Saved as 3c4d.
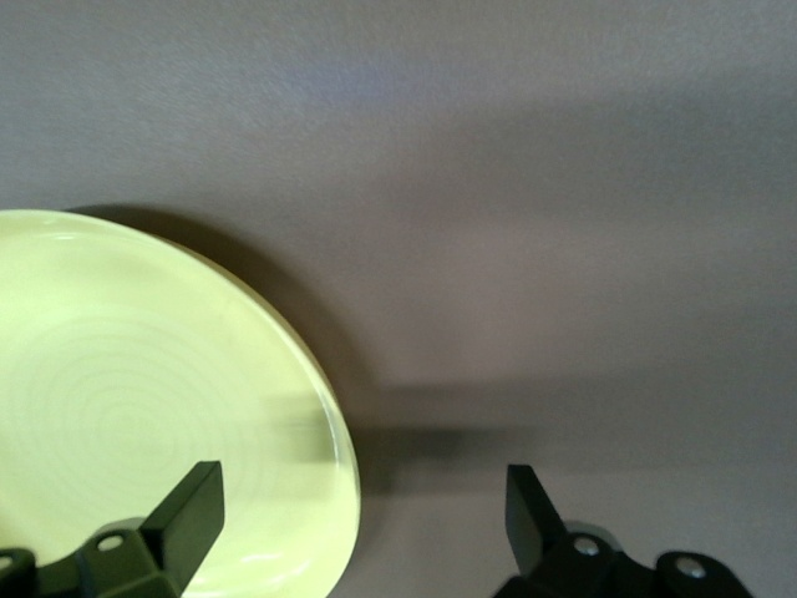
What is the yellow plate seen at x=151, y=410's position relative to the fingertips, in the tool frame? Left by 3.2 in; up by 0.7 in; forward by 0.6 in
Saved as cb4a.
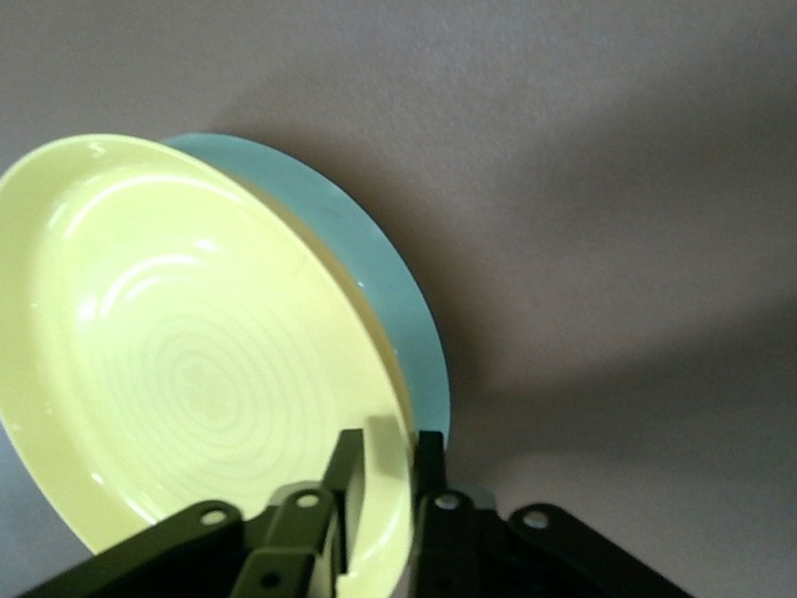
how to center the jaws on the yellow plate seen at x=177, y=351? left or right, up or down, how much Left by 3.3 in; up by 1.0 in
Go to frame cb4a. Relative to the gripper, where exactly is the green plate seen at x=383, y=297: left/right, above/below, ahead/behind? Left by 0.1 in; up by 2.0 in; forward by 0.5 in
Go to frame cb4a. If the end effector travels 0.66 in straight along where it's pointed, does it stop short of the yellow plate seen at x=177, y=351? Yes
